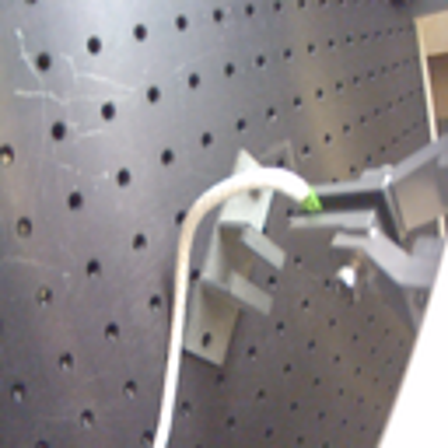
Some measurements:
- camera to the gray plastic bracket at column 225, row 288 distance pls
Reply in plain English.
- From the viewpoint of this photo, the gray plastic bracket at column 225, row 288 is 7 inches away.
